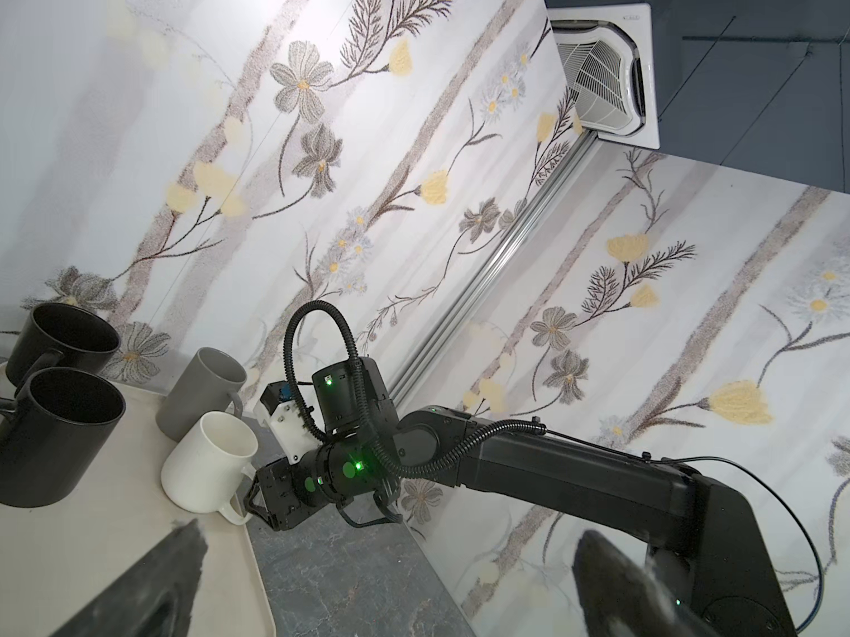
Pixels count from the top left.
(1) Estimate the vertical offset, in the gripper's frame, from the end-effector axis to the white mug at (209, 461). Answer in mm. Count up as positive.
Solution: -246
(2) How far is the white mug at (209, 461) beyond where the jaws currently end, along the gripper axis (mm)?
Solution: 278
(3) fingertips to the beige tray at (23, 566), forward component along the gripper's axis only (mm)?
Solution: 137
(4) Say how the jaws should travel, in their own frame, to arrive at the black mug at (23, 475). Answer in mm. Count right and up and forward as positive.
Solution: [-321, -168, 185]
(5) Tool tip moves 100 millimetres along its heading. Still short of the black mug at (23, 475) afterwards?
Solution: Yep
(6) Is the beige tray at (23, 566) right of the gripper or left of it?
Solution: left
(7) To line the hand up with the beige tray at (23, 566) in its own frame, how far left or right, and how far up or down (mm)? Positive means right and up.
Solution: [-299, -213]
